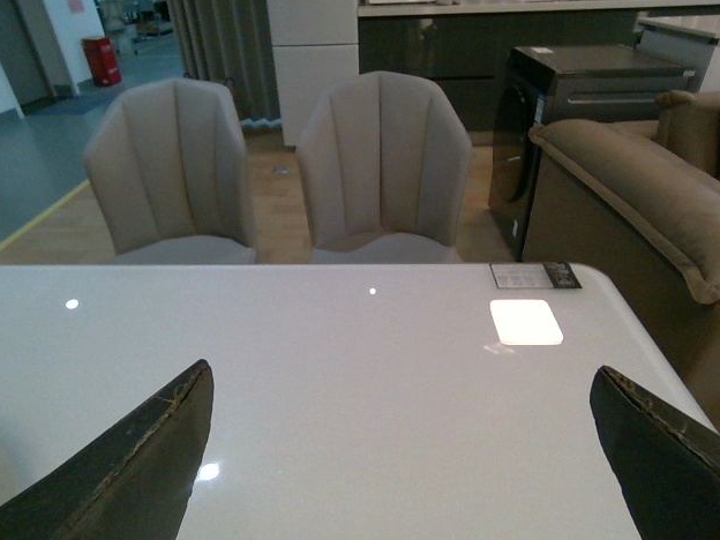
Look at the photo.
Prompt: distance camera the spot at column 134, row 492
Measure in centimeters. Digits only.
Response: 7.1

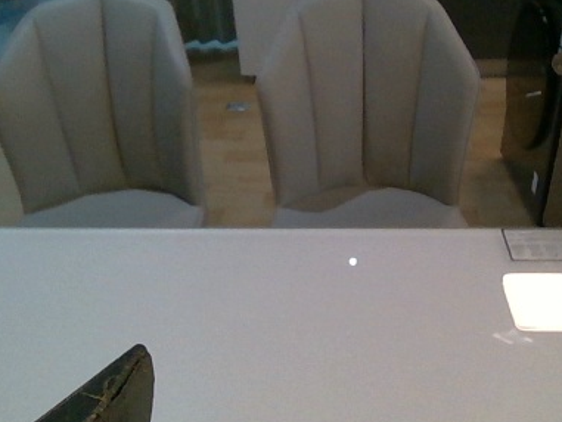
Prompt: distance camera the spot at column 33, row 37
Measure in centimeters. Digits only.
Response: 121.7

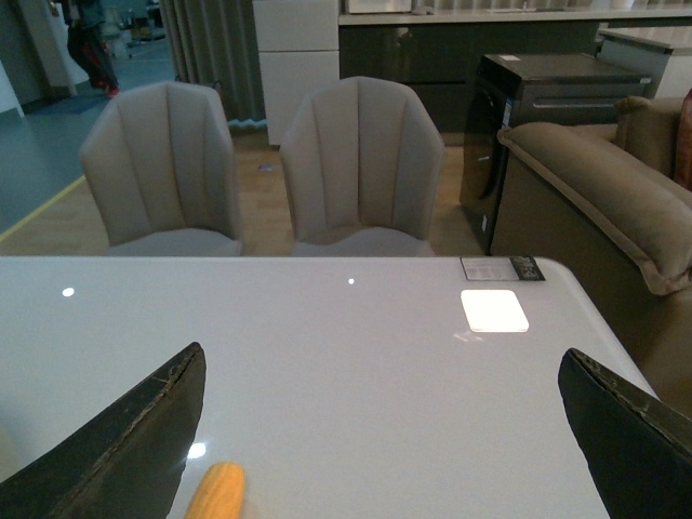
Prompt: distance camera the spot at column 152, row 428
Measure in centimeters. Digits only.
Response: 7.6

